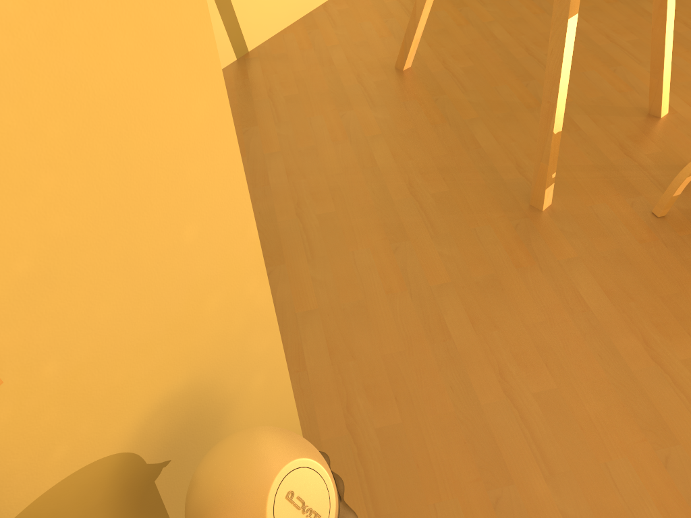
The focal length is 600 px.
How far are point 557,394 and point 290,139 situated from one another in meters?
1.36

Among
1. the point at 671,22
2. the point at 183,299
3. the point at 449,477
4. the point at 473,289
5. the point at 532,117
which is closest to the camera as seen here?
the point at 183,299

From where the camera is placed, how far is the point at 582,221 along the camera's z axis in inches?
73.4

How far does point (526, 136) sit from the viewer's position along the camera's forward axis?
2.21 metres

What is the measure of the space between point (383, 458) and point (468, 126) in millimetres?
1387

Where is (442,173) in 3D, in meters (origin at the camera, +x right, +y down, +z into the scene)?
(0.34, -0.30, 2.08)

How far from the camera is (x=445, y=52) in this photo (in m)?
2.72

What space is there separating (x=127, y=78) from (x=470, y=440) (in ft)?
3.55

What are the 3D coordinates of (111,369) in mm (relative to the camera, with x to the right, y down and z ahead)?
(-302, 142, 772)

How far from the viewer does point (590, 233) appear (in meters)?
1.83

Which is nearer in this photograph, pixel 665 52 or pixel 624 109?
pixel 665 52

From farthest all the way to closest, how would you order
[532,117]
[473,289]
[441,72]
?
1. [441,72]
2. [532,117]
3. [473,289]

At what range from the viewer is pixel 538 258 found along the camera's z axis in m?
1.76

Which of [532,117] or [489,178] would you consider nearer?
[489,178]

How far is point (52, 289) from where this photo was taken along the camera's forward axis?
65 cm

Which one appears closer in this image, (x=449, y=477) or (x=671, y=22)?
(x=449, y=477)

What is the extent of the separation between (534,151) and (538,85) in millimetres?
478

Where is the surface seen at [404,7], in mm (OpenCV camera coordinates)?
(306, -1301, 3097)

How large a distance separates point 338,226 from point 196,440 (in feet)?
3.35

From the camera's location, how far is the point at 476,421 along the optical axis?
1.40 m

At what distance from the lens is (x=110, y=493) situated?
86 cm

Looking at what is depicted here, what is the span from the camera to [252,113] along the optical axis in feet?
8.01

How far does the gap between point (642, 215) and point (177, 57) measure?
163 centimetres
